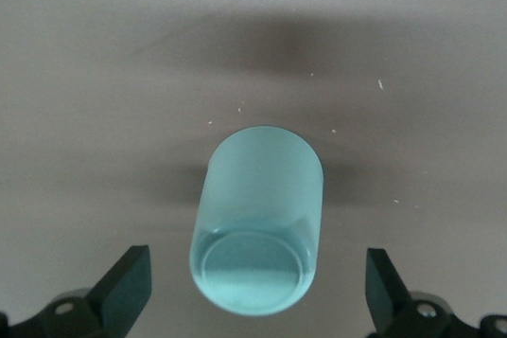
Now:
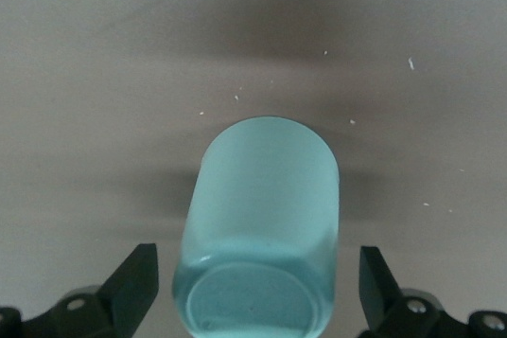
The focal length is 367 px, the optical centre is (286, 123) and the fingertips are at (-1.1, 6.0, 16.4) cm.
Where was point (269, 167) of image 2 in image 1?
[265, 164]
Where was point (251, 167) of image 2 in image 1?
[251, 164]
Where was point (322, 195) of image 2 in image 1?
[307, 187]
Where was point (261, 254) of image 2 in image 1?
[259, 225]
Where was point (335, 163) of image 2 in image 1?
[319, 163]
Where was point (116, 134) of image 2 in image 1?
[137, 139]
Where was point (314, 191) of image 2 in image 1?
[301, 183]
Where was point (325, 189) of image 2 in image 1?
[311, 183]
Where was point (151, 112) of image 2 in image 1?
[168, 121]
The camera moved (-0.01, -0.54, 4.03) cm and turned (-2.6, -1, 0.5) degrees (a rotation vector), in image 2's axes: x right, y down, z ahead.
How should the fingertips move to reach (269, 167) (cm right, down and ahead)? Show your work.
In image 1: (265, 164)
Lens distortion: small
Corrected for the turn = (265, 164) rotated by (2.6, 1, -0.5) degrees = (272, 147)
Shift in y = 147 − 167 = -20 px
Pixels from centre = 147 − 123 = 24 px
Depth = (focal length × move down − pixels from centre × move ahead) ÷ shift = (367 × (-0.54) − 24 × 4.03) ÷ (-20) = (-198.18 − 96.72) ÷ (-20) = -294.9 ÷ (-20) = 14.7 cm
Right of the camera = (x − centre x) × depth ÷ focal length = (269 − 286) × 14.7 ÷ 367 = -0.7 cm
Down from the camera = (y − centre y) × depth ÷ focal length = (167 − 123) × 14.7 ÷ 367 = 1.8 cm
From the fingertips = (right, down, depth) − fingertips = (-0.7, 1.8, 14.7) − (-1.1, 6.0, 16.4) = (0.4, -4.2, -1.7) cm
Between the fingers? no
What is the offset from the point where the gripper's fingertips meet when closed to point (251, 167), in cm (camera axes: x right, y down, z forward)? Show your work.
In image 1: (251, 164)
Lens distortion: small
Corrected for the turn = (251, 164) rotated by (2.6, 1, -0.5) degrees = (258, 147)
Shift in y = 147 − 167 = -20 px
Pixels from centre = 147 − 123 = 24 px
Depth = (focal length × move down − pixels from centre × move ahead) ÷ shift = (367 × (-0.54) − 24 × 4.03) ÷ (-20) = (-198.18 − 96.72) ÷ (-20) = -294.9 ÷ (-20) = 14.7 cm
Right of the camera = (x − centre x) × depth ÷ focal length = (251 − 286) × 14.7 ÷ 367 = -1.4 cm
Down from the camera = (y − centre y) × depth ÷ focal length = (167 − 123) × 14.7 ÷ 367 = 1.8 cm
From the fingertips = (right, down, depth) − fingertips = (-1.4, 1.8, 14.7) − (-1.1, 6.0, 16.4) = (-0.3, -4.2, -1.7) cm
Between the fingers? no
